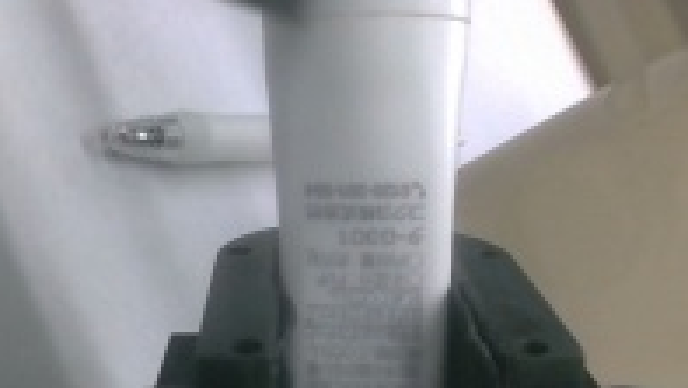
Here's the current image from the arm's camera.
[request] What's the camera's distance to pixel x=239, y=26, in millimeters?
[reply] Pixel x=239, y=26 sits about 209mm away.
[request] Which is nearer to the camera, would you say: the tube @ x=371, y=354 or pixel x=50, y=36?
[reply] The tube @ x=371, y=354 is the nearer one.
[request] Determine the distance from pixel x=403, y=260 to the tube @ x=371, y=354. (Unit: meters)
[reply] Around 0.011m, point to point.
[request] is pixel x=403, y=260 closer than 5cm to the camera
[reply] no
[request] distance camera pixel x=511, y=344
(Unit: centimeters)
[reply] Estimated at 7.5cm.
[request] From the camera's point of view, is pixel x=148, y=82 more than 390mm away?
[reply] no
